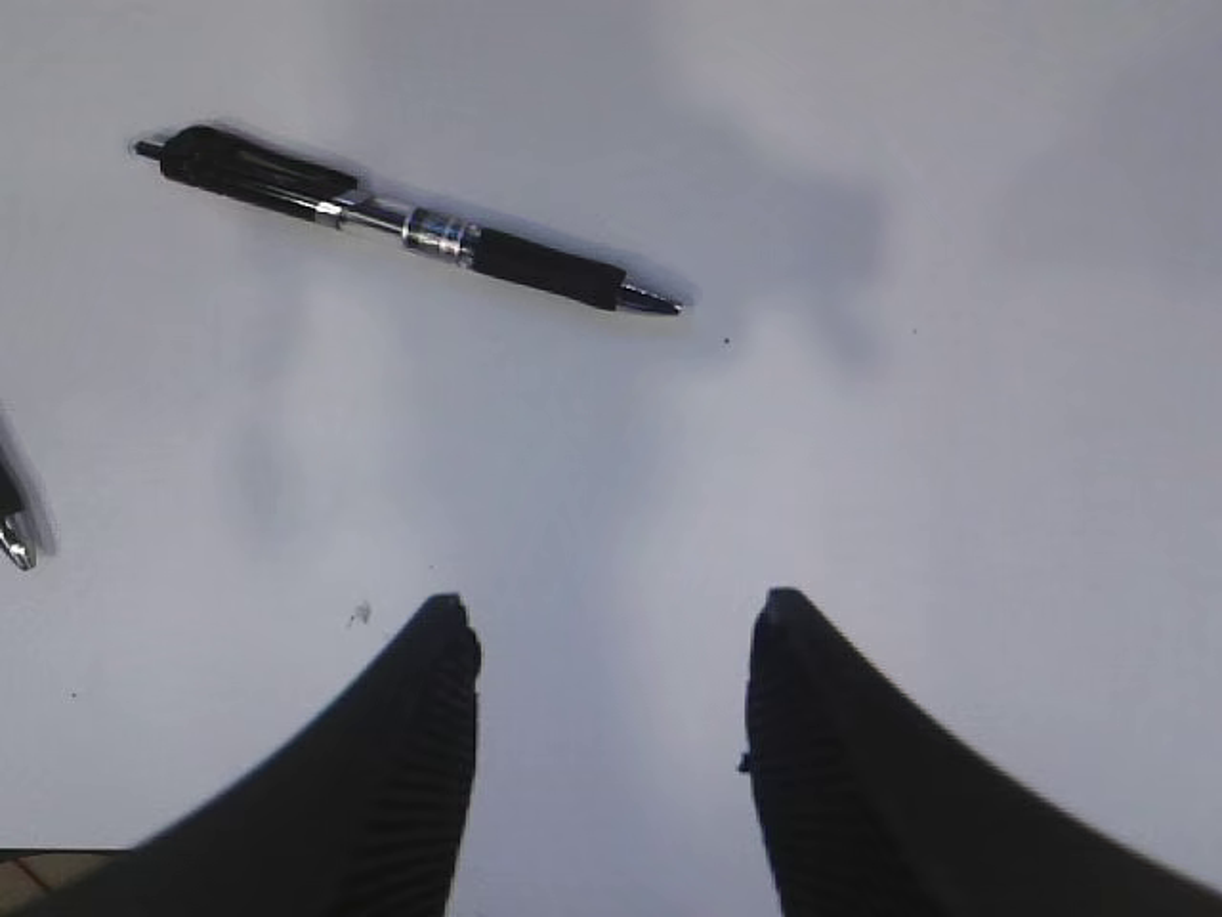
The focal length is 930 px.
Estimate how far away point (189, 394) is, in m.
0.26
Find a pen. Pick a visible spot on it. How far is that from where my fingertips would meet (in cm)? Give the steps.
Where the fingertips would meet: pixel (606, 619), depth ~ 12.1 cm
Pen: pixel (205, 157), depth ~ 24.3 cm
Ahead = object depth - fingertip depth = 24.3 - 12.1 = 12.2 cm
Right of the fingertips ~ -10.4 cm
Down from the fingertips ~ -9.3 cm
Total distance = sqrt(ahead**2 + right**2 + down**2) = sqrt(12.2**2 + (-10.4)**2 + (-9.3)**2) = 18.5 cm
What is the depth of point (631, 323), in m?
0.24
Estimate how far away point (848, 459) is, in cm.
24.5
